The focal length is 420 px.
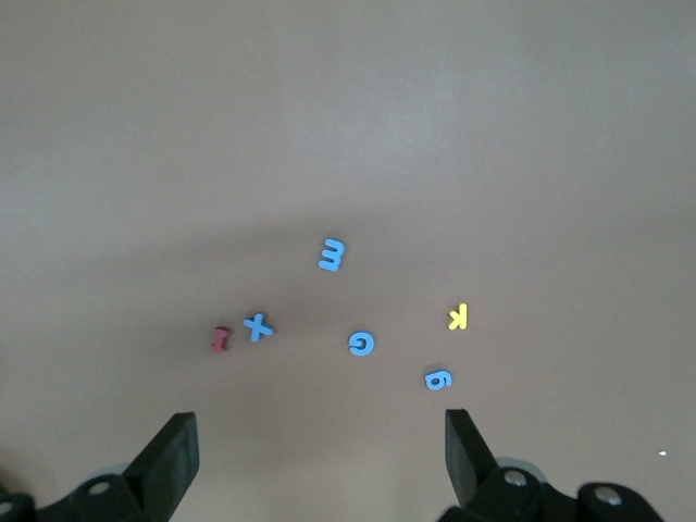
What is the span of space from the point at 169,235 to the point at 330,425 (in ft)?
1.059

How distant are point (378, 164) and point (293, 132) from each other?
10.6 centimetres

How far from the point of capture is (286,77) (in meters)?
0.471

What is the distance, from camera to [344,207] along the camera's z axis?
0.504m

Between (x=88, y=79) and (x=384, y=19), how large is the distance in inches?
13.25

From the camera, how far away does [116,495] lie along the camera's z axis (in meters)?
0.102

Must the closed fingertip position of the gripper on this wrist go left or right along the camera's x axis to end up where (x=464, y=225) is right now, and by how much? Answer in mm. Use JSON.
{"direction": "right", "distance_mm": 150}

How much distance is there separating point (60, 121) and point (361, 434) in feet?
1.750

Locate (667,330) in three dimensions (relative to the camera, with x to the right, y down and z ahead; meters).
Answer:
(0.417, 0.089, 0.549)

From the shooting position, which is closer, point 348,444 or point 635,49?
point 635,49

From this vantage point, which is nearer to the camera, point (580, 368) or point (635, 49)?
point (635, 49)

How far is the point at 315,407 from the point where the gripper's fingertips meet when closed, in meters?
0.419

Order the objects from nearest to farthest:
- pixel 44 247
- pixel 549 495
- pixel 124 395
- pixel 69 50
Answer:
pixel 549 495 → pixel 69 50 → pixel 44 247 → pixel 124 395

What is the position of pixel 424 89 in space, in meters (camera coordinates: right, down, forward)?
(0.084, -0.197, 0.478)

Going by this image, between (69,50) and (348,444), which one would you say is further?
(348,444)

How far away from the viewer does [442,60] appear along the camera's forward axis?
0.471 metres

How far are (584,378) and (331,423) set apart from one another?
0.346m

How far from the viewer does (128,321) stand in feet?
1.732

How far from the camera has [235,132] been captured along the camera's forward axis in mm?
482

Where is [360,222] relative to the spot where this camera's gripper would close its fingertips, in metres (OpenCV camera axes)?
(0.023, -0.108, 0.345)

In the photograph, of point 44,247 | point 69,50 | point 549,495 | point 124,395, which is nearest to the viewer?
point 549,495

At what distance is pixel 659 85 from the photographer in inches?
19.01

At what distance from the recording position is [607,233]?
1.703ft

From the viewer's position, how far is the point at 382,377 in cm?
55.4

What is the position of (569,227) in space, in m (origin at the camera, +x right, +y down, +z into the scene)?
(0.270, -0.043, 0.517)

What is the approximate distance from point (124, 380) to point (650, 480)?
74.4cm

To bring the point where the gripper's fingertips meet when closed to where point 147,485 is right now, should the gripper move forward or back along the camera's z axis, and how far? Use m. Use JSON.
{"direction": "back", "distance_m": 0.049}
